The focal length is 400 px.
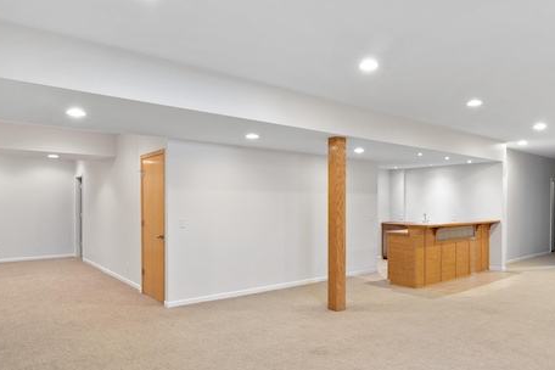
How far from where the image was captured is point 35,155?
8.27 m

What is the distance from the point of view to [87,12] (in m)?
2.78

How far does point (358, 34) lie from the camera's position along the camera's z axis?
3032 mm

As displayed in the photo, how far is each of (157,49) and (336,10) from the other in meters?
1.52

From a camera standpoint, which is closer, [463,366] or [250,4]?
[250,4]

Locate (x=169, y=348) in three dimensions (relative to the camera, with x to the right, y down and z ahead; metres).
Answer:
(-1.04, 1.60, 3.82)

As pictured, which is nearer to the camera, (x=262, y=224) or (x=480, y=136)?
(x=262, y=224)

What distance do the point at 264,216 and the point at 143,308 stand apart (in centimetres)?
224

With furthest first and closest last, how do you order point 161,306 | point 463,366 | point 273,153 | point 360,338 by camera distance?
point 273,153
point 161,306
point 360,338
point 463,366

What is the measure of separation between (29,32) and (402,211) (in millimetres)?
9457

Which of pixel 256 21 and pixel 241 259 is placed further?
pixel 241 259

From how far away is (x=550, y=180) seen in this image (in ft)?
34.1

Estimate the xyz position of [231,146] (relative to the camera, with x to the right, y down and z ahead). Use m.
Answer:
(-0.68, -0.56, 6.05)

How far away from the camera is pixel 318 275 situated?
23.0 ft

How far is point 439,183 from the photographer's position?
964 centimetres

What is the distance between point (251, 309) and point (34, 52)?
3.66 m

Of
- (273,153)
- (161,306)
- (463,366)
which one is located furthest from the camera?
(273,153)

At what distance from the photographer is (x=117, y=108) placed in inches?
145

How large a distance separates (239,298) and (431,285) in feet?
10.8

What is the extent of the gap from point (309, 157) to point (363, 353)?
401cm

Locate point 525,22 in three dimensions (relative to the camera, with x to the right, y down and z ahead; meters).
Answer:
(1.75, -1.14, 2.78)

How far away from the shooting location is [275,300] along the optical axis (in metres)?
5.68

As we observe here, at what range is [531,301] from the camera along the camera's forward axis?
5.35 meters
